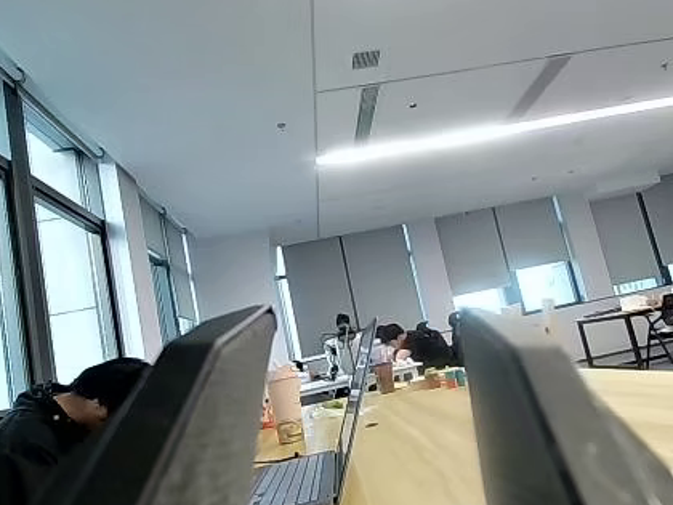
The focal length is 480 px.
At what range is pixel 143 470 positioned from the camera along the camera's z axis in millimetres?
54

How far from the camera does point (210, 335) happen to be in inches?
3.02

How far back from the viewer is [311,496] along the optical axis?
21.39 inches

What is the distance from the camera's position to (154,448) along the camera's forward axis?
0.057 metres

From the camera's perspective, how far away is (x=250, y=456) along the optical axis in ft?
0.269

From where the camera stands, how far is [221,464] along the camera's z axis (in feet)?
0.227

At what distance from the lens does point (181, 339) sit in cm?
7.7

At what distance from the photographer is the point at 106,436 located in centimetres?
5.9

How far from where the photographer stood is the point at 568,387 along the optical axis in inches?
2.66
